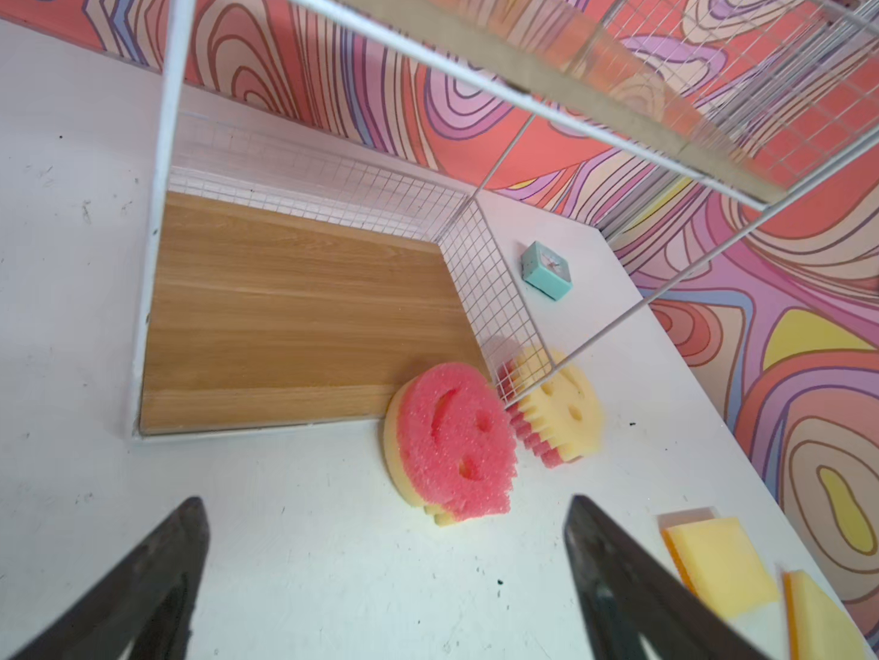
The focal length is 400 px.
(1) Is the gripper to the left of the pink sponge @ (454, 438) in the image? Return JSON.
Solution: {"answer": true}
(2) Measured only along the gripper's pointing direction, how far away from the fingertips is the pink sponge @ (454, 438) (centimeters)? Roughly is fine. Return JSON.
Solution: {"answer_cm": 15}
